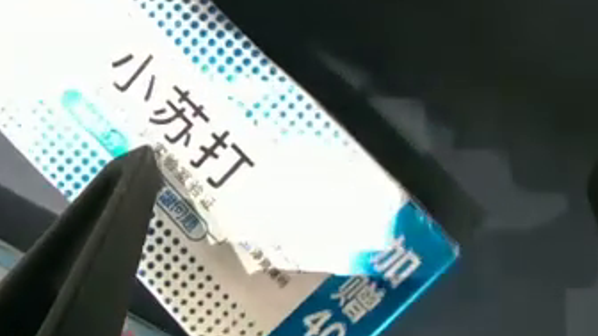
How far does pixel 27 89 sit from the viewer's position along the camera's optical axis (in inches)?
5.03

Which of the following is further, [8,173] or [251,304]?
[8,173]

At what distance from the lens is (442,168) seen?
0.540ft

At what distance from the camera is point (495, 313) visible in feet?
0.511

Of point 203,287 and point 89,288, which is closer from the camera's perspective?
point 89,288

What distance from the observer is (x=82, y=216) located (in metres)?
0.099

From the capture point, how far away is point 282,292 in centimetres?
12.1

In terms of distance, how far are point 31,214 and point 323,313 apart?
0.316ft

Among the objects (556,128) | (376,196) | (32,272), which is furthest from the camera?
(556,128)

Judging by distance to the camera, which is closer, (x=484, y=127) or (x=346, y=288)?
(x=346, y=288)

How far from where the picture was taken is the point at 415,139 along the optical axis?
167 mm

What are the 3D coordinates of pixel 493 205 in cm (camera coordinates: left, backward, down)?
(-5.3, -16.1, 1.1)

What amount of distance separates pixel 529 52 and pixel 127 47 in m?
0.111

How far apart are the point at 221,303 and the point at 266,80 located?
0.156ft

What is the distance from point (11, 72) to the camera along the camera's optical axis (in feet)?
0.420

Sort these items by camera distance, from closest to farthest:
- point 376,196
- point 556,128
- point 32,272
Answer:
1. point 32,272
2. point 376,196
3. point 556,128

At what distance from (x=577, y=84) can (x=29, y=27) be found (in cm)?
14.2

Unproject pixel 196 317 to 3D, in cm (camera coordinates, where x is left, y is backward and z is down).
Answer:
(2.3, -12.4, 3.2)

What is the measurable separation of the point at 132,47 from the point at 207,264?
0.159 feet

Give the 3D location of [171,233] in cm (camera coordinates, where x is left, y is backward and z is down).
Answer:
(2.8, -12.4, 1.4)

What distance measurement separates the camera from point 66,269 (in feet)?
0.301

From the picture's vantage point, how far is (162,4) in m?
0.125

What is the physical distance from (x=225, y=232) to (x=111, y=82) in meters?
0.040
